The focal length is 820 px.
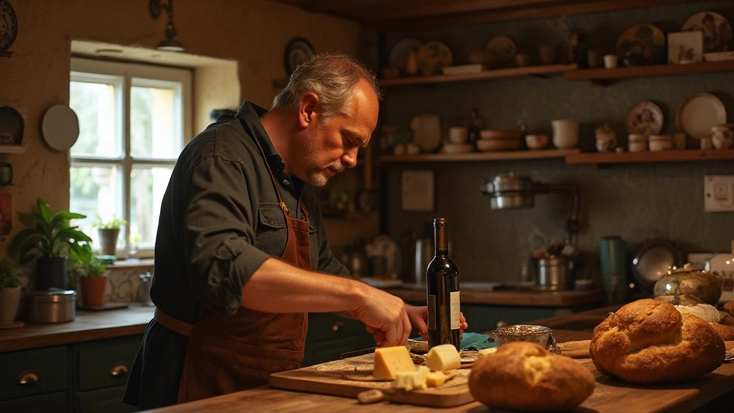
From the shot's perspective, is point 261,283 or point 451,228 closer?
point 261,283

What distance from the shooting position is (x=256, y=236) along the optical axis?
2002 millimetres

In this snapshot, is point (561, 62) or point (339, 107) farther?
point (561, 62)

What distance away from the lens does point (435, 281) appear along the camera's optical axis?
198cm

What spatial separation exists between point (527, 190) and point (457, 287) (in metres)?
2.66

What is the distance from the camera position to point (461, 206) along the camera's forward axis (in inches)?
201

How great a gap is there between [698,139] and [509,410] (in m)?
3.20

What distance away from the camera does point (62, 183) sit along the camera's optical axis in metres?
3.69

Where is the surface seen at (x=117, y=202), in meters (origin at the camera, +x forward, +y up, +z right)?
(4.23, 0.02, -1.29)

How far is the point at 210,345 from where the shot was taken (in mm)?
1972

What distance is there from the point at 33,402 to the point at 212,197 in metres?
1.70

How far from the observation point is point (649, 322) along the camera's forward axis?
1770mm

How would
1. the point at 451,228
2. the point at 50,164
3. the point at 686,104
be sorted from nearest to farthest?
the point at 50,164 → the point at 686,104 → the point at 451,228

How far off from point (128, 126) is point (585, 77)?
7.92 ft

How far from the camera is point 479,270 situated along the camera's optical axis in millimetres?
5012

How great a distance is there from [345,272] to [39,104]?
1885 millimetres

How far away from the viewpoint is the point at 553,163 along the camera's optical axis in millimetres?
4758

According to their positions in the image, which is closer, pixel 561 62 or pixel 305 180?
pixel 305 180

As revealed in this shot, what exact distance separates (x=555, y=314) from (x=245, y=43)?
2.19 metres

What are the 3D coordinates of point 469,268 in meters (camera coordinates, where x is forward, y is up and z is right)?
(5.05, -0.38, 0.64)

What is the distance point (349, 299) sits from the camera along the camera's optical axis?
1.75 metres

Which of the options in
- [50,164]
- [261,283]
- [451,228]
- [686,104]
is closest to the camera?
[261,283]

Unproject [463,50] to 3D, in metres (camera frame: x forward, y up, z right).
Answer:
(5.04, 0.96, 0.59)
